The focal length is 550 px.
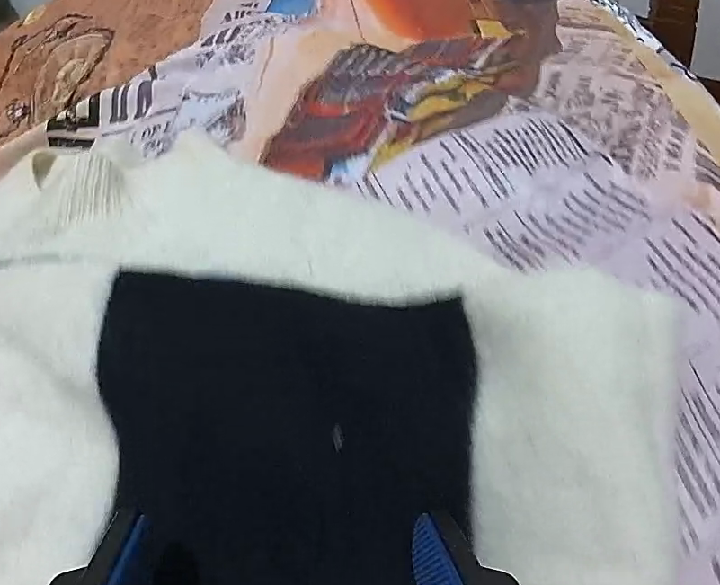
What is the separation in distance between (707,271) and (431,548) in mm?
124

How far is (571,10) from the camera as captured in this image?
395 millimetres

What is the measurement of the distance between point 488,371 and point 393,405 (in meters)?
0.024

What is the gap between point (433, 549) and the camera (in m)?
0.096

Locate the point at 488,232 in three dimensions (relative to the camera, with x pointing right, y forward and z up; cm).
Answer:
(4.5, 19.3, 2.2)

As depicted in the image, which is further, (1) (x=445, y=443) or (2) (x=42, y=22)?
(2) (x=42, y=22)

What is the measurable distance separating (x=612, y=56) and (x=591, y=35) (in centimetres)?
5.1

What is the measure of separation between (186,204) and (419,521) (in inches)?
5.79

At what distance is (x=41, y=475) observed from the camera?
0.124m

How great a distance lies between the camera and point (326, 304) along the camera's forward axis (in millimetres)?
151

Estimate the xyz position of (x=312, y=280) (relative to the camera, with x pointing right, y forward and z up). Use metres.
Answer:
(-0.014, 0.163, 0.003)

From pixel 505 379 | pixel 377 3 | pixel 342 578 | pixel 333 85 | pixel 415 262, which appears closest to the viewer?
pixel 342 578

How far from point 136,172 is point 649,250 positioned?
0.201 meters

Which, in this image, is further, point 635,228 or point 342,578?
point 635,228

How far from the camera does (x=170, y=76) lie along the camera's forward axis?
13.21 inches

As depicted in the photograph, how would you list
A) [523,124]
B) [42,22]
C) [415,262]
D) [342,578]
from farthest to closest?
1. [42,22]
2. [523,124]
3. [415,262]
4. [342,578]

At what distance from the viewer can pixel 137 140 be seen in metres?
0.313

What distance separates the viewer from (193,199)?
0.203m

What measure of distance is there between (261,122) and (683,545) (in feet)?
0.799

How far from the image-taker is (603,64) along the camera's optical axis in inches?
11.75

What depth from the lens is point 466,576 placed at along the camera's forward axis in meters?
0.084

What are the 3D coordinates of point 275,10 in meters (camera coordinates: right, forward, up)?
(-0.070, 0.481, 0.274)

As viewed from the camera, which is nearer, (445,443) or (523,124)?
(445,443)
